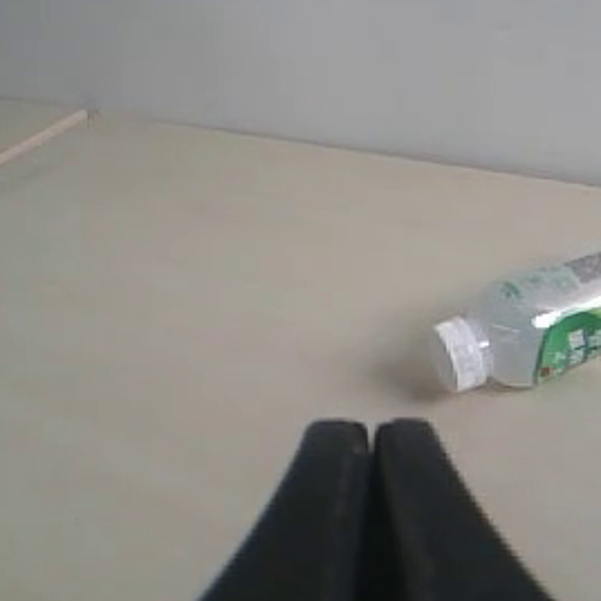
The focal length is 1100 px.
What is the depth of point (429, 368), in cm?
67.9
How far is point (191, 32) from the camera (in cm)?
102.9
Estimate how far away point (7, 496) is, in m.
0.634
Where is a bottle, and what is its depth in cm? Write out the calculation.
Pixel: (555, 317)
Edge pixels: (561, 265), (594, 354)
Size in pixels = √((594 − 561)² + (354 − 265)²) = 95 px
True size ≈ 5.3 cm
Depth = focal length × true size / size in pixels = 1100 × 5.3 / 95 = 61.4 cm
